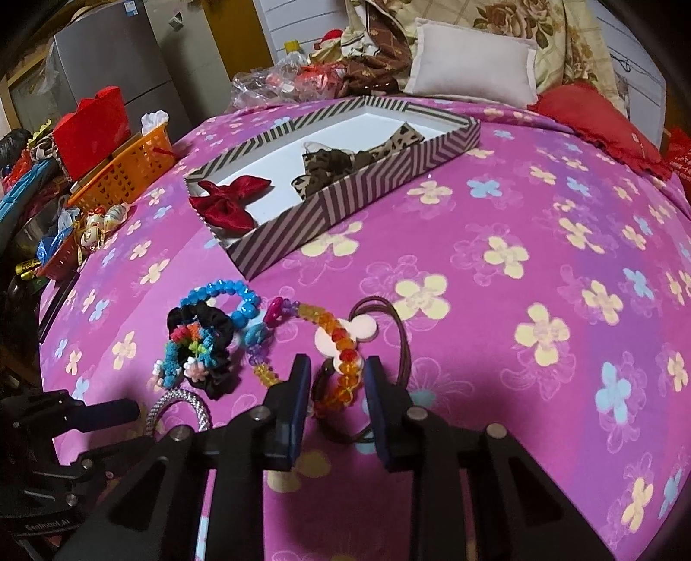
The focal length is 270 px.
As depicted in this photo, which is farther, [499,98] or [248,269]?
[499,98]

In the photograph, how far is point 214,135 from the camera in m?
0.56

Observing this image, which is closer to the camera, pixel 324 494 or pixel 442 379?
pixel 324 494

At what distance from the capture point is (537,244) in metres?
0.16

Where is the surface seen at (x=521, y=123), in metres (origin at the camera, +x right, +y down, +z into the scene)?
(0.333, -0.305, 0.303)

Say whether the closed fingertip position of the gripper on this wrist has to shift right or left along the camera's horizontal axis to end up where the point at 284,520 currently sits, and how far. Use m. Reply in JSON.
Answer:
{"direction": "left", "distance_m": 0.025}

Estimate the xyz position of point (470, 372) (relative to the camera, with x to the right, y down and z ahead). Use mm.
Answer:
(72, 40, 121)

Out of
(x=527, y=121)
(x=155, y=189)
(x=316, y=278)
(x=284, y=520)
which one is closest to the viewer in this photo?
(x=284, y=520)

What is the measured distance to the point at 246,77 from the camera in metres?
0.66

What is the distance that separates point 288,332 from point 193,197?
16.0cm

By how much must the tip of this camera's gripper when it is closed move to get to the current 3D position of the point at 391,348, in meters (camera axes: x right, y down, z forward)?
(0.030, -0.008, 0.011)

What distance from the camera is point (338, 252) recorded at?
0.19 m

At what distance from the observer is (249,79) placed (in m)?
0.67

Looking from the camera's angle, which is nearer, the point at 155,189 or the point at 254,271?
the point at 254,271

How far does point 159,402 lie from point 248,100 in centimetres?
91.6

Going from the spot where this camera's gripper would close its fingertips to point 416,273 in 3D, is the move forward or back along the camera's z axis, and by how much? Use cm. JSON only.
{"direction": "forward", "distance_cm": 3.8}

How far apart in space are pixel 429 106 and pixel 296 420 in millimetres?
397

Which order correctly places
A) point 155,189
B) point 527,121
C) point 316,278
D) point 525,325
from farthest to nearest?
1. point 155,189
2. point 527,121
3. point 316,278
4. point 525,325

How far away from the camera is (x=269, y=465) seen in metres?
0.06

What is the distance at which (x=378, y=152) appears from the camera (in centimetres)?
22.6

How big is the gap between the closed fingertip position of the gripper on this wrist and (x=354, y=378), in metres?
0.01

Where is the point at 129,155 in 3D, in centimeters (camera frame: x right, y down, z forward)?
(-46.1, -31.7, 39.9)

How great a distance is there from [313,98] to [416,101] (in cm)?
41.4

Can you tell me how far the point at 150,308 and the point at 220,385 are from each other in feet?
0.43

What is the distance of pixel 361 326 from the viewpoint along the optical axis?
0.15m

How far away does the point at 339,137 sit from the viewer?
332 mm

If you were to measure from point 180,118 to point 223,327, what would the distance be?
1535 mm
